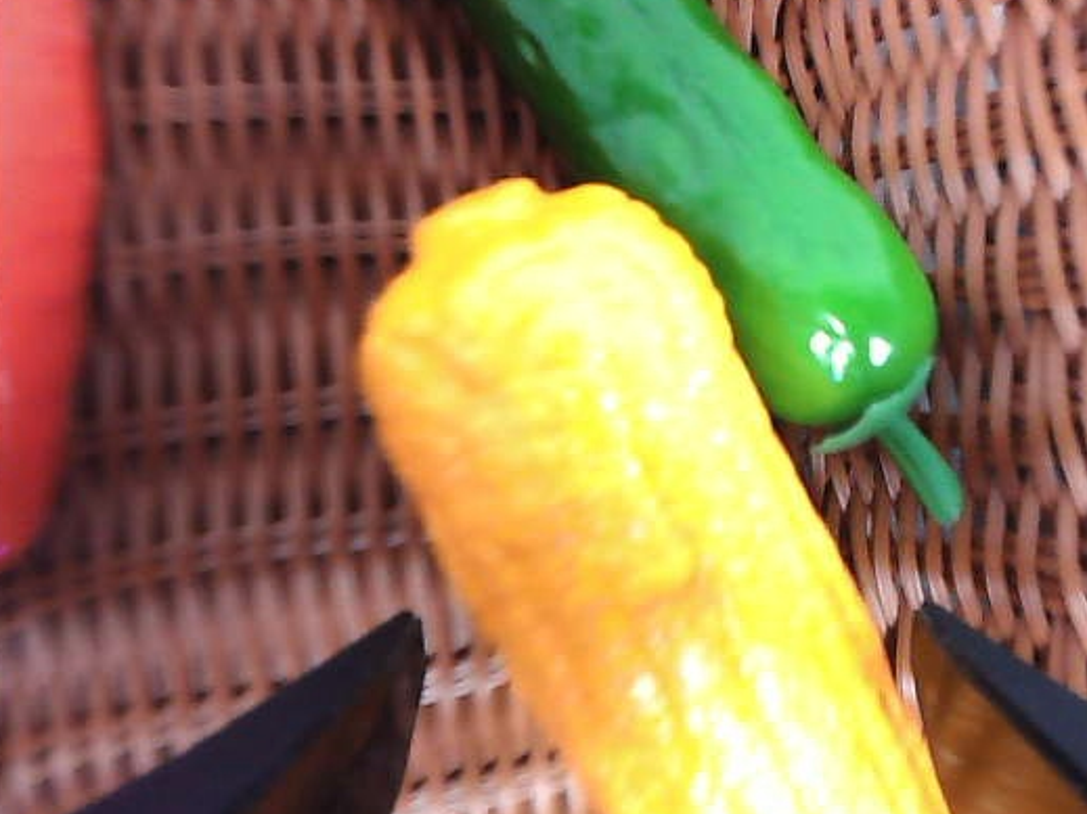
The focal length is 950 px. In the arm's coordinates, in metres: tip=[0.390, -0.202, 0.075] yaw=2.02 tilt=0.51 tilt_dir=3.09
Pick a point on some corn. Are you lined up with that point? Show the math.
Corn: at (637, 593)
Where the gripper would land: (678, 633)
Error right in the image ~ -0.008 m
Error up in the image ~ 0.006 m
Image right, in the arm's axes = (cos(yaw), sin(yaw)) = (cos(2.02), sin(2.02)) = (-0.434, 0.901)
Image up, in the arm's axes = (-sin(yaw), cos(yaw)) = (-0.901, -0.434)
Move = error right * image right + error up * image up = -0.008 * (-0.434, 0.901) + 0.006 * (-0.901, -0.434) = (-0.002, -0.010) m
Goal = tip + move = (0.390, -0.202) + (-0.002, -0.010) = (0.388, -0.212) m
Length of the move = sqrt((-0.002)**2 + (-0.010)**2) = 0.010 m
Lined up (within 0.02 m)? 0.010 < 0.02, so yes
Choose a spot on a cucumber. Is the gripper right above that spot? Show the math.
Cucumber: at (698, 132)
Where the gripper would land: (678, 633)
Error right in the image ~ 0.005 m
Error up in the image ~ 0.070 m
Image right, in the arm's axes = (cos(yaw), sin(yaw)) = (cos(2.02), sin(2.02)) = (-0.434, 0.901)
Image up, in the arm's axes = (-sin(yaw), cos(yaw)) = (-0.901, -0.434)
Move = error right * image right + error up * image up = 0.005 * (-0.434, 0.901) + 0.070 * (-0.901, -0.434) = (-0.065, -0.026) m
Goal = tip + move = (0.390, -0.202) + (-0.065, -0.026) = (0.325, -0.228) m
Length of the move = sqrt((-0.065)**2 + (-0.026)**2) = 0.070 m
Lined up (within 0.02 m)? 0.070 >= 0.02, so no
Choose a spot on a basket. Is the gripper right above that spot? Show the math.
Basket: at (258, 319)
Where the gripper would land: (678, 633)
Error right in the image ~ -0.058 m
Error up in the image ~ 0.046 m
Image right, in the arm's axes = (cos(yaw), sin(yaw)) = (cos(2.02), sin(2.02)) = (-0.434, 0.901)
Image up, in the arm's axes = (-sin(yaw), cos(yaw)) = (-0.901, -0.434)
Move = error right * image right + error up * image up = -0.058 * (-0.434, 0.901) + 0.046 * (-0.901, -0.434) = (-0.016, -0.072) m
Goal = tip + move = (0.390, -0.202) + (-0.016, -0.072) = (0.374, -0.274) m
Length of the move = sqrt((-0.016)**2 + (-0.072)**2) = 0.074 m
Lined up (within 0.02 m)? 0.074 >= 0.02, so no
